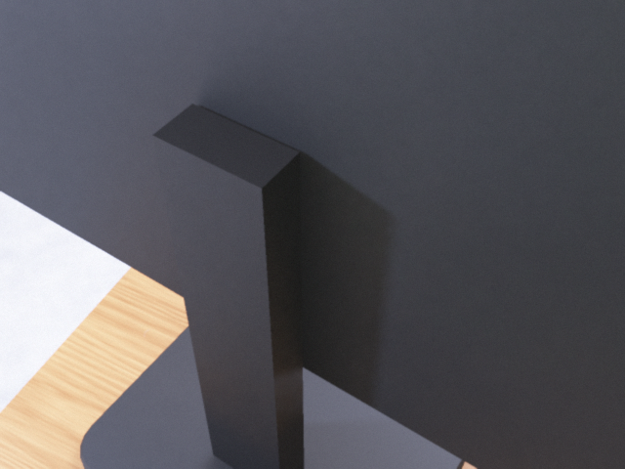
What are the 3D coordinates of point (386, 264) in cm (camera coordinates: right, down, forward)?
(3.0, 1.2, 32.7)

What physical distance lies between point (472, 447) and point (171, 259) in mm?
187

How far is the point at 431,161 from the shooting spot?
27.5 centimetres

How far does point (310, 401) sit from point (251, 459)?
7.5 centimetres

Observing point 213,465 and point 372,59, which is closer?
point 372,59

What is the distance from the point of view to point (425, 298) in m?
0.33

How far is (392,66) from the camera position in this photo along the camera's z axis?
259mm

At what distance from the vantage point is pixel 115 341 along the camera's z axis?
590mm

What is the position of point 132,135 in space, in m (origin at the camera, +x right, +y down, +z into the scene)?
(-0.087, -0.048, 0.380)

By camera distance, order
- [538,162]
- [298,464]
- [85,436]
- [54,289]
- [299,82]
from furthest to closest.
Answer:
1. [54,289]
2. [85,436]
3. [298,464]
4. [299,82]
5. [538,162]

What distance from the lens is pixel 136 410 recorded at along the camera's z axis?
538 mm

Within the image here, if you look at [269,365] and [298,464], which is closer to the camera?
[269,365]

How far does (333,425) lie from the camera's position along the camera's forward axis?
20.91 inches

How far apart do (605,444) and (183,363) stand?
1.066 feet

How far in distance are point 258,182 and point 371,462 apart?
277mm

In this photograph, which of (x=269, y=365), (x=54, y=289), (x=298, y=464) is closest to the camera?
(x=269, y=365)

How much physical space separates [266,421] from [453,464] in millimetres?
149

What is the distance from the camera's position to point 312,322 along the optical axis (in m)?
0.39

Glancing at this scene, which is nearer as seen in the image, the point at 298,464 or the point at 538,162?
the point at 538,162

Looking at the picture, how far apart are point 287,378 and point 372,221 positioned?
130mm

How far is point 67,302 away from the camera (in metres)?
1.70

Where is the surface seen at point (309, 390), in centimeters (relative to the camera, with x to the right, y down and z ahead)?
(-0.2, 10.8, 55.0)

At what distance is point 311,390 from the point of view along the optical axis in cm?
55.0
